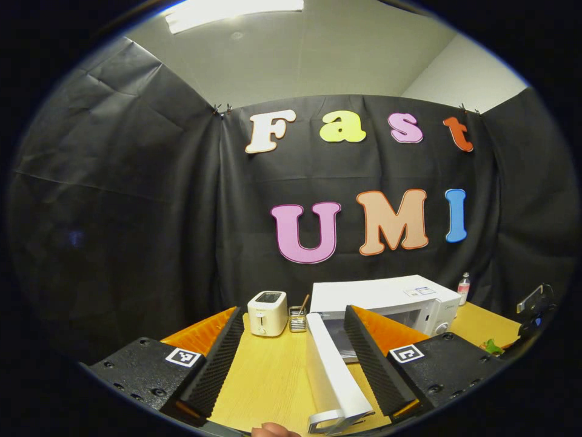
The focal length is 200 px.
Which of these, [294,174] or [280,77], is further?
[280,77]

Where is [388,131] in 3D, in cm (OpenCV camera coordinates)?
(49.7, -51.1, 81.2)

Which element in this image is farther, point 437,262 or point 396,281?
point 437,262

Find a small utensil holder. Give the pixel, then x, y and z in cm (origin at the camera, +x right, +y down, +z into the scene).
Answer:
(297, 321), at (2.6, 45.1, 64.8)

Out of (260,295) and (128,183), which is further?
(260,295)

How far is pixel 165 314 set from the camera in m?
0.500

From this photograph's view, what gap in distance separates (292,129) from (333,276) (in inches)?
32.82

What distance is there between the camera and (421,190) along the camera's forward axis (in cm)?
75.7

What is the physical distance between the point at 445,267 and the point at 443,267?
0.013m

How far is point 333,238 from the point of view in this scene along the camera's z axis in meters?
0.816

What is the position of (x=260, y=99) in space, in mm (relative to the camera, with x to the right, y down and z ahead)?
(-201, -883, 1038)

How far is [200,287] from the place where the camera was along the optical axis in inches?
28.64

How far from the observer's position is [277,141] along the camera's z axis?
2.981 ft

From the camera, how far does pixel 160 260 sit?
0.550 meters

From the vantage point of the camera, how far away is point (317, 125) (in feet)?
2.901

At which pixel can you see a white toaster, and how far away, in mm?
(267, 312), 589 mm

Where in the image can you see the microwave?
(382, 297)

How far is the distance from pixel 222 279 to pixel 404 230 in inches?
35.17

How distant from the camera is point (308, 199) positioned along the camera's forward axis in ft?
2.792

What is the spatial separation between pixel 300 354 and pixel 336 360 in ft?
1.171
